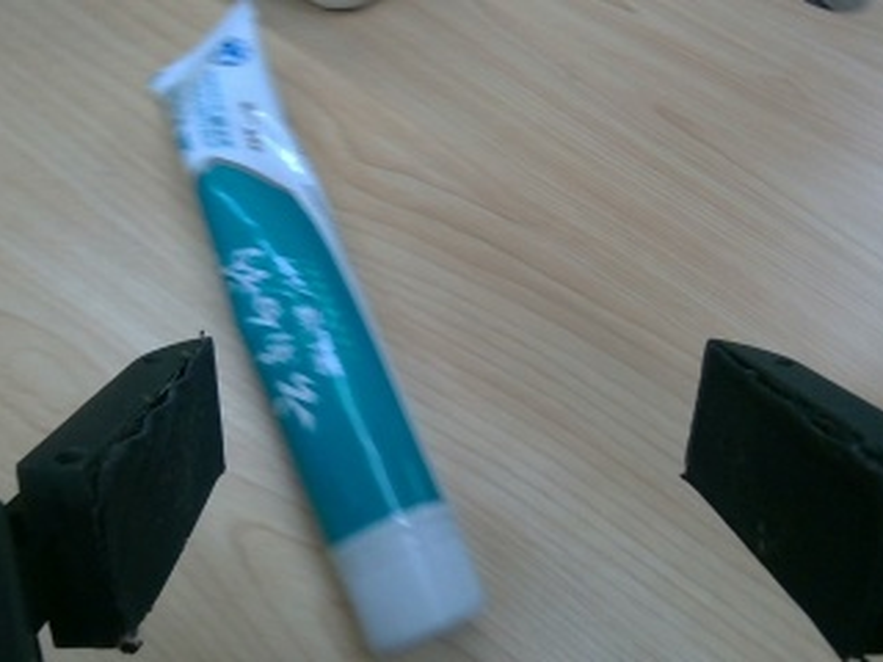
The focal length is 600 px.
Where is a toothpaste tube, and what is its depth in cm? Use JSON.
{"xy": [384, 514], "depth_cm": 13.2}
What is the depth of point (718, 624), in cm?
15.2
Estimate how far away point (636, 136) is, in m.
0.234
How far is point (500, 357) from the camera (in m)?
0.180
